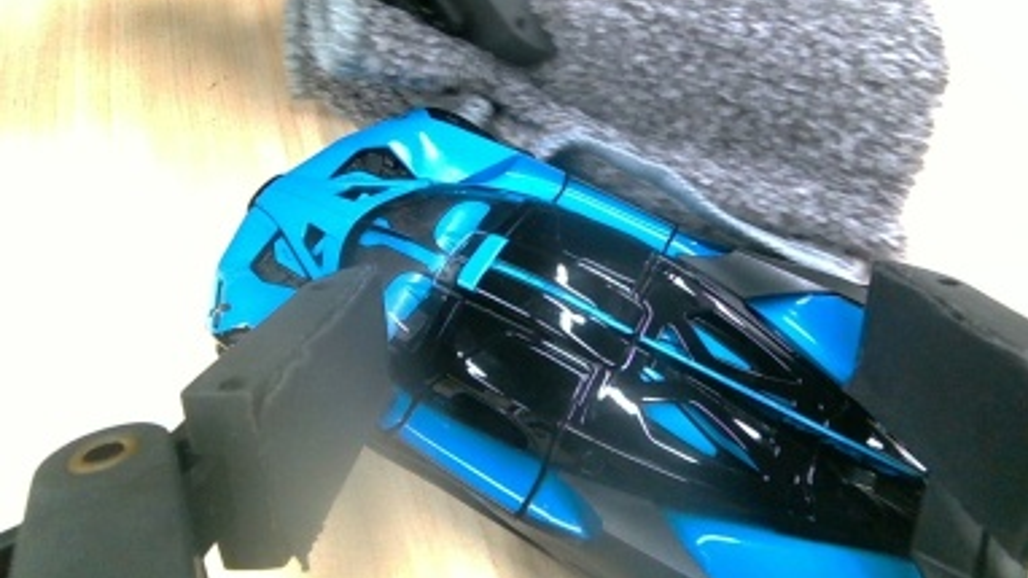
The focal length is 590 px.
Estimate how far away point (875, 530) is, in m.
0.082
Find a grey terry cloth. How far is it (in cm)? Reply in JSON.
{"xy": [730, 98], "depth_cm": 12.0}
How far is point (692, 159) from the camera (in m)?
0.122
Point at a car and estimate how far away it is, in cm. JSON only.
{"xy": [620, 369], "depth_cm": 9.3}
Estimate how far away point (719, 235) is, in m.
0.114
